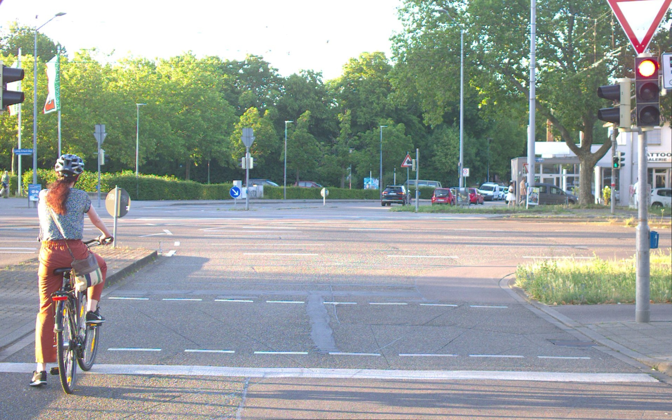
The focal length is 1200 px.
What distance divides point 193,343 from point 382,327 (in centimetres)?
269

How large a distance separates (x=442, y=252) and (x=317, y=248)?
2.77 metres

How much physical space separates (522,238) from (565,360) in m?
20.1

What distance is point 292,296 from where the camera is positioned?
54.5 ft

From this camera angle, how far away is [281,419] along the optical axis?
8197 mm

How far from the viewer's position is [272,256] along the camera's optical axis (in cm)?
2448

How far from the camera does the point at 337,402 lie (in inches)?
351

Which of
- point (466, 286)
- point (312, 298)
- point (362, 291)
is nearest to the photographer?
point (312, 298)

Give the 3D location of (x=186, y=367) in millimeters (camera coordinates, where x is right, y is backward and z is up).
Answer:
(-1275, -10359, -1389)

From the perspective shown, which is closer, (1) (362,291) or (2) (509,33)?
(1) (362,291)

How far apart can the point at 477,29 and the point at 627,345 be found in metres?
53.6

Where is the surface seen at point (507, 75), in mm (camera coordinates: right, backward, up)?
(9224, -63718, 6899)

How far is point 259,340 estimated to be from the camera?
12442 millimetres

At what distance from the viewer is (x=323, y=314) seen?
48.7ft

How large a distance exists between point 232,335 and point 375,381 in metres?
3.16

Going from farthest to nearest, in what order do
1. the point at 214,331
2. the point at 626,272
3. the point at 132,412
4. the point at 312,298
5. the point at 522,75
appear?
the point at 522,75 > the point at 626,272 > the point at 312,298 > the point at 214,331 > the point at 132,412

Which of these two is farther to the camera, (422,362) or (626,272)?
(626,272)

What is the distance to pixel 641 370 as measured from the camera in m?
10.9

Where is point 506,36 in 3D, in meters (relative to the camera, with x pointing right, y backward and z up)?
(9.23, -64.02, 8.97)

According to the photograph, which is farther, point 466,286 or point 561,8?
point 561,8

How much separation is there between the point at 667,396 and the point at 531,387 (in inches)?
41.4

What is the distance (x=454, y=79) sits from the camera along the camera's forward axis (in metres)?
65.3

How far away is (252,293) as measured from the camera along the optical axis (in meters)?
16.8
